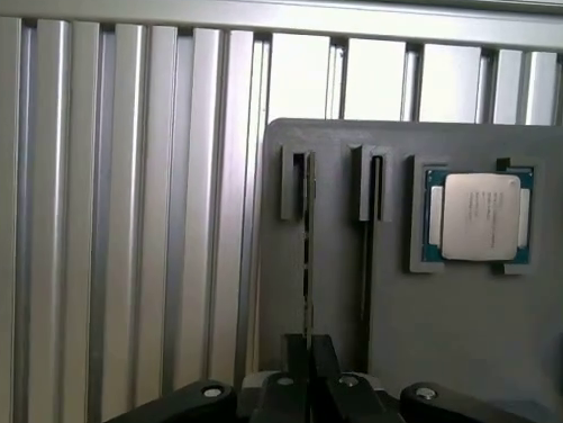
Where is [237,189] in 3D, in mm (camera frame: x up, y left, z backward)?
(11, 23, -232)

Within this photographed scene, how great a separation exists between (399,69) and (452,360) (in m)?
0.155

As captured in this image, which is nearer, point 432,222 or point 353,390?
point 353,390

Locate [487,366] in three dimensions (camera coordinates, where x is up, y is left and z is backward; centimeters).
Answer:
(-8.2, -10.8, -23.3)

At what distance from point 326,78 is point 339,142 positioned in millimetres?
35

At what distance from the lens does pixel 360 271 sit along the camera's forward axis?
229mm

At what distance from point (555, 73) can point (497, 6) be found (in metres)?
0.048

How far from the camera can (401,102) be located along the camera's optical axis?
234mm

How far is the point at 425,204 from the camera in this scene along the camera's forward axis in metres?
0.218

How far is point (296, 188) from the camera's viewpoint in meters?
0.208

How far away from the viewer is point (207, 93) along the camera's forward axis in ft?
0.756

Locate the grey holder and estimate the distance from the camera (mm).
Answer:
(473, 340), 232 mm

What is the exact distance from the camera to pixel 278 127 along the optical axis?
0.743 feet

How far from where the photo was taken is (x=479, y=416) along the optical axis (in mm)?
91

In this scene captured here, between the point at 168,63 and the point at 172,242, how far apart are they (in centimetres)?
9.3

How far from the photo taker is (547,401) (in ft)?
0.772

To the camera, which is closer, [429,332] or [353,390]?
[353,390]

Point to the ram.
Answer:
(308, 243)
